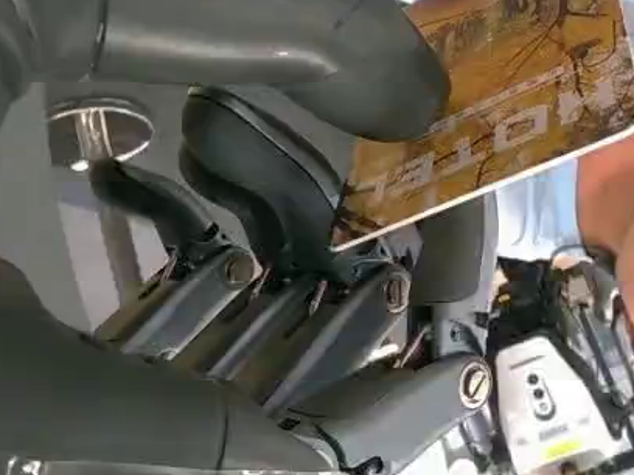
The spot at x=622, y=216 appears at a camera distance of 68.1 centimeters.
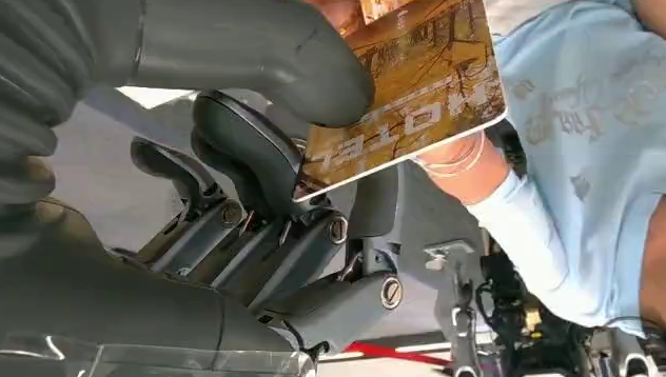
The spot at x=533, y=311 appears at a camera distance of 179.7 centimeters.
